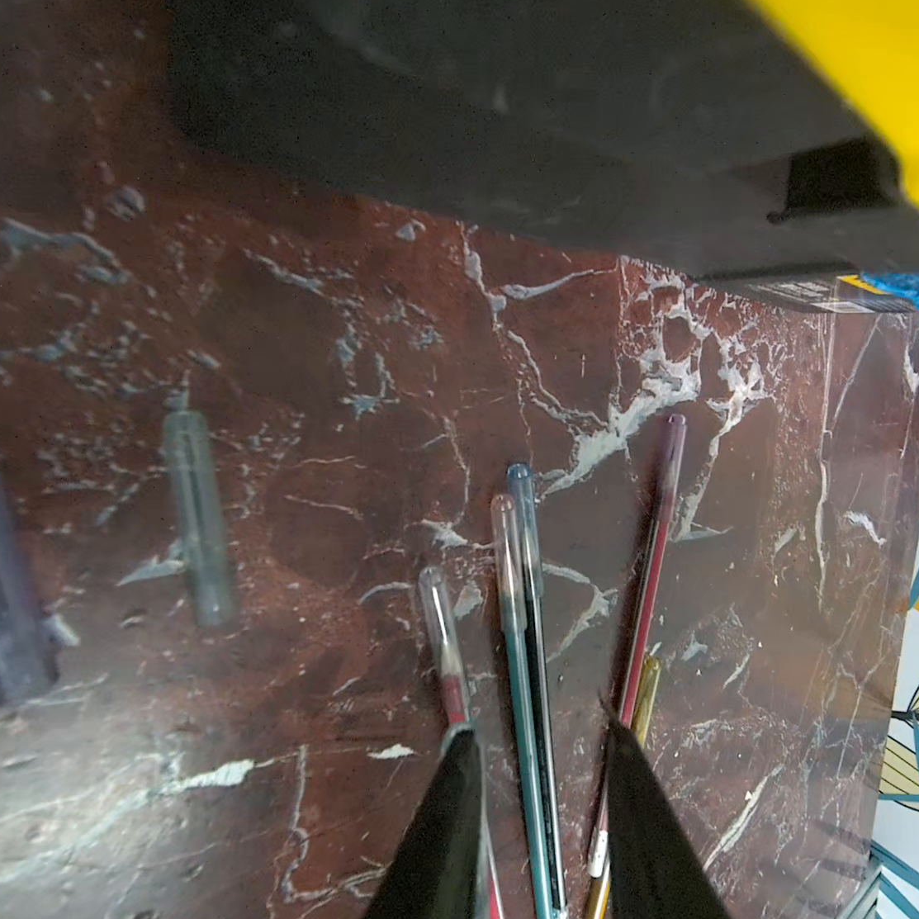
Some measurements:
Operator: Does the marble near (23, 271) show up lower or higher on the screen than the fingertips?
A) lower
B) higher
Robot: B)
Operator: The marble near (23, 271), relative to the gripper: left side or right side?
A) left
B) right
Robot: A)
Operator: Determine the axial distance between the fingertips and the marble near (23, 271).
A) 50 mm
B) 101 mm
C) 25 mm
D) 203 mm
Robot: A)
